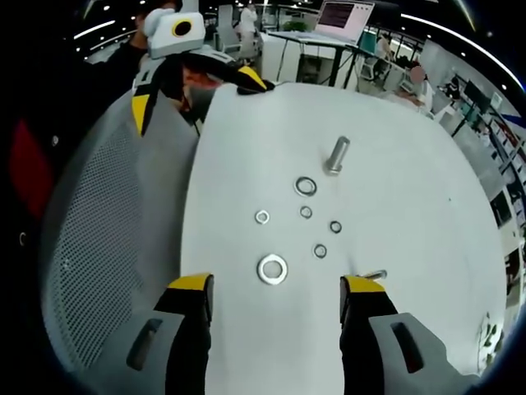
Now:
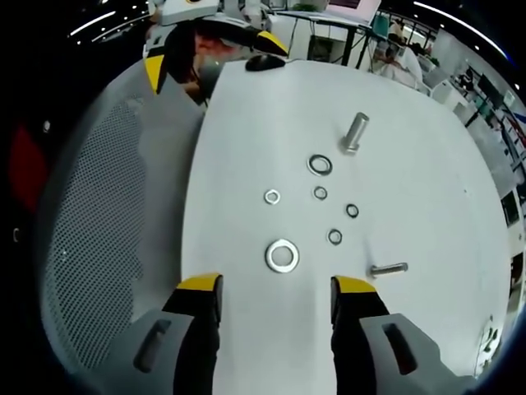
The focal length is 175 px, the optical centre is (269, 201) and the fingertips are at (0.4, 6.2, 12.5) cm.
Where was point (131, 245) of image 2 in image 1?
[130, 258]
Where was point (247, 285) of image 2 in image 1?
[241, 296]
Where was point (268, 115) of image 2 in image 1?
[257, 141]
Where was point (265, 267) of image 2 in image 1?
[257, 279]
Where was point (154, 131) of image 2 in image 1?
[153, 153]
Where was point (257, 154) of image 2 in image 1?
[248, 178]
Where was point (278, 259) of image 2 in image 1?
[269, 272]
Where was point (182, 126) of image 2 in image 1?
[177, 149]
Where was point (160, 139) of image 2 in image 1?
[158, 162]
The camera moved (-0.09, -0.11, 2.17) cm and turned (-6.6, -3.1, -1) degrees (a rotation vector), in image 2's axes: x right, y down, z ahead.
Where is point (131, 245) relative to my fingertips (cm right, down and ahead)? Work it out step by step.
Match in image 1: (130, 258)
Lens distortion: too large to triangulate
Estimated depth ≈ 13.8 cm
Right of the camera ≈ -14.7 cm
Down from the camera ≈ 4.7 cm
Offset = (right, down, depth) − fingertips = (-14.7, 4.7, 13.8) − (0.4, 6.2, 12.5) = (-15.1, -1.5, 1.3) cm
If I closed now, would that point be between the fingertips? no
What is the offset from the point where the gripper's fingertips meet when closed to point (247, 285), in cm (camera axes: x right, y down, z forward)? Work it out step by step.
Match in image 1: (241, 296)
Lens distortion: too large to triangulate
Estimated depth ≈ 16.3 cm
Right of the camera ≈ -2.2 cm
Down from the camera ≈ 8.7 cm
Offset = (right, down, depth) − fingertips = (-2.2, 8.7, 16.3) − (0.4, 6.2, 12.5) = (-2.6, 2.5, 3.8) cm
If I closed now, would that point be between the fingertips? no
